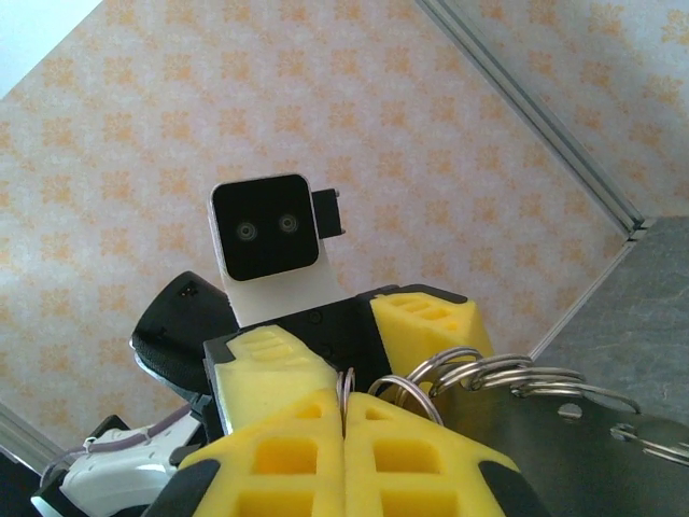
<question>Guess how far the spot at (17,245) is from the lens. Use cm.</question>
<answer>68.6 centimetres</answer>
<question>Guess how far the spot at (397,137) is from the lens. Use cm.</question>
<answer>75.8 centimetres</answer>
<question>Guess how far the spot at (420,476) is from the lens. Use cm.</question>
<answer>6.0 centimetres</answer>
